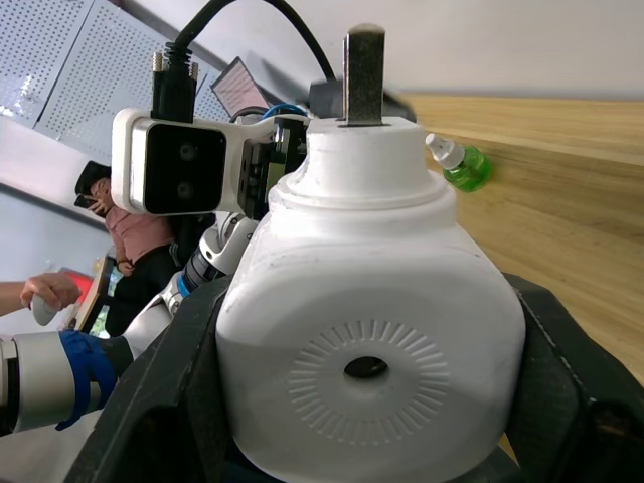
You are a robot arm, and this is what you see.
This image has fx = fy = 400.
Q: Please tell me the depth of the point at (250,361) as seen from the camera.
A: about 0.070 m
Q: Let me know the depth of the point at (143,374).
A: about 0.064 m
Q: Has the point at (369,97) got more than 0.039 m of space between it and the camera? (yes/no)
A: yes
